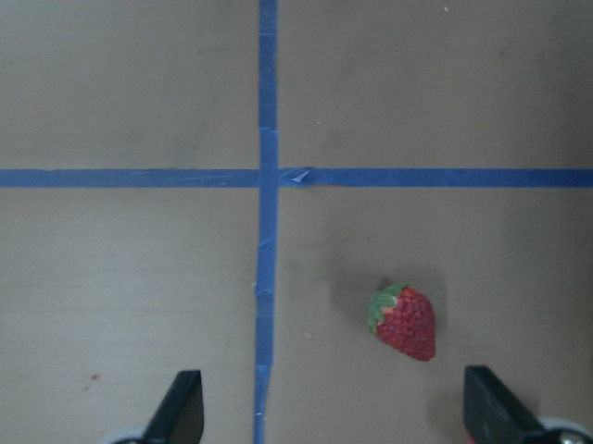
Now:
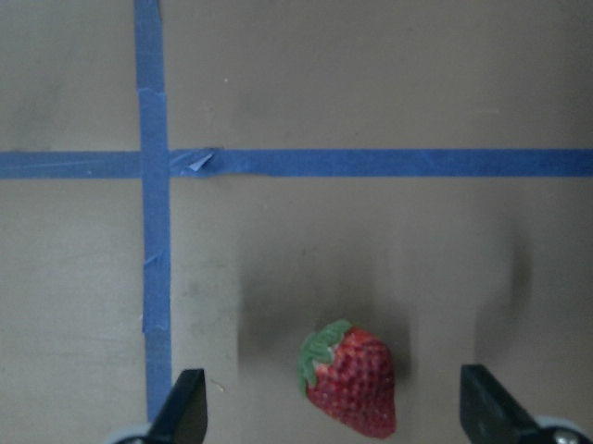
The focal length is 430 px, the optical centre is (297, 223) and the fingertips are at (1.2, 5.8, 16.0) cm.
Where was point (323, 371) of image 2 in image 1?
[389, 312]
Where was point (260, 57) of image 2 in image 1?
[342, 108]
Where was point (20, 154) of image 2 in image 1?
[176, 171]
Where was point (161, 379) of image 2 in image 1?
[266, 329]
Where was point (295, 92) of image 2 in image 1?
[364, 130]
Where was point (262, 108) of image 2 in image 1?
[342, 141]
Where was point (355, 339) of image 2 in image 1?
[408, 293]
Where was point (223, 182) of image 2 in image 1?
[315, 190]
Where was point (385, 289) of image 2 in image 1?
[426, 262]
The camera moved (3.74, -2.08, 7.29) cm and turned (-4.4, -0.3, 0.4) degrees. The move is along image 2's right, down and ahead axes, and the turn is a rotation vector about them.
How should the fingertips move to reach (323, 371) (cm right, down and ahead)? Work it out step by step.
In image 1: (389, 312)
Lens distortion: small
Corrected for the turn = (389, 312) rotated by (4.4, 0.3, -0.4) degrees = (391, 277)
Disparity in y = 277 − 371 = -94 px
Pixels from centre = 277 − 223 = 54 px
Depth = (focal length × move down − pixels from centre × move ahead) ÷ disparity = (430 × (-2.08) − 54 × 7.29) ÷ (-94) = (-894.4 − 393.66) ÷ (-94) = -1288.06 ÷ (-94) = 13.7 cm
Right of the camera = (x − centre x) × depth ÷ focal length = (323 − 297) × 13.7 ÷ 430 = 0.8 cm
Down from the camera = (y − centre y) × depth ÷ focal length = (371 − 223) × 13.7 ÷ 430 = 4.7 cm
Offset = (right, down, depth) − fingertips = (0.8, 4.7, 13.7) − (1.2, 5.8, 16.0) = (-0.4, -1.1, -2.3) cm
Between the fingers? maybe
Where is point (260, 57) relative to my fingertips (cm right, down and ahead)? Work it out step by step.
In image 1: (342, 108)
Lens distortion: small
Corrected for the turn = (342, 108) rotated by (4.4, 0.3, -0.4) degrees = (344, 71)
Disparity in x = 344 − 260 = 84 px
Pixels from centre = 344 − 297 = 47 px
Depth = (focal length × move right − pixels from centre × move ahead) ÷ disparity = (430 × 3.74 − 47 × 7.29) ÷ 84 = (1608.2 − 342.63) ÷ 84 = 1265.57 ÷ 84 = 15.1 cm
Right of the camera = (x − centre x) × depth ÷ focal length = (260 − 297) × 15.1 ÷ 430 = -1.3 cm
Down from the camera = (y − centre y) × depth ÷ focal length = (57 − 223) × 15.1 ÷ 430 = -5.8 cm
Offset = (right, down, depth) − fingertips = (-1.3, -5.8, 15.1) − (1.2, 5.8, 16.0) = (-2.5, -11.6, -0.9) cm
Between the fingers? no
